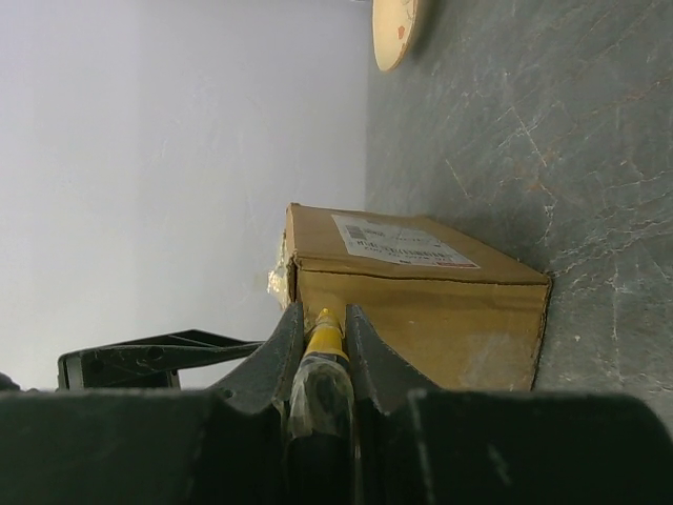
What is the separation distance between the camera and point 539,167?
0.749 ft

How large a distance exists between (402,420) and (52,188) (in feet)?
2.757

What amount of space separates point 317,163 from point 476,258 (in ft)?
1.860

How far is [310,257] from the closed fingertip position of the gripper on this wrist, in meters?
0.049

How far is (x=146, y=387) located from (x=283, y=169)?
551 millimetres

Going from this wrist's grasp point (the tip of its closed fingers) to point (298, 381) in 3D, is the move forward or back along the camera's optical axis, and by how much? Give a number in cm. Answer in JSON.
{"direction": "back", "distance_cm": 6.9}

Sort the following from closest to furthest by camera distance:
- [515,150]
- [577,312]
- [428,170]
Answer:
1. [577,312]
2. [515,150]
3. [428,170]

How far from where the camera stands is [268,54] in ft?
2.440

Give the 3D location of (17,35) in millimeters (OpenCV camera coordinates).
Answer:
(-534, -368, 687)

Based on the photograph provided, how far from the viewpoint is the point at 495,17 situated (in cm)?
27.8

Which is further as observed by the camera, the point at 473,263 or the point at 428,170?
the point at 428,170

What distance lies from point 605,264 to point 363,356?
14.5 cm

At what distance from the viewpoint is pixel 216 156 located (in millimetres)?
741

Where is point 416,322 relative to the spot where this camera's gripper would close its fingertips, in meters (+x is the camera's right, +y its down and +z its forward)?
(0.042, 0.013, 0.052)

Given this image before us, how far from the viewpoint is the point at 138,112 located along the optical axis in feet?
2.359

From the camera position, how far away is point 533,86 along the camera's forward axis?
23.5 cm

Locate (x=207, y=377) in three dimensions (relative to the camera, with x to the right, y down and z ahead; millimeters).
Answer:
(-226, 220, 729)

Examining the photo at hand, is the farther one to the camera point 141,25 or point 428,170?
point 141,25

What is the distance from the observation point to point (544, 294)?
212 mm

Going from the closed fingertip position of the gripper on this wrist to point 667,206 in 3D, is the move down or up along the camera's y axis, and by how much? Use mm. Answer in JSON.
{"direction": "up", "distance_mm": 38}

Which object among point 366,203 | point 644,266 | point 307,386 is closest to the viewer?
point 307,386

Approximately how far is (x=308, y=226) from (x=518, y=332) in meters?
0.134

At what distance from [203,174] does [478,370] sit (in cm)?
64.3

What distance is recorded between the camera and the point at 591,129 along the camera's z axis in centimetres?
19.1

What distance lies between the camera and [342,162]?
759mm

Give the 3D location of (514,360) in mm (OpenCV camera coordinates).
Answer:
(97, 57, 220)
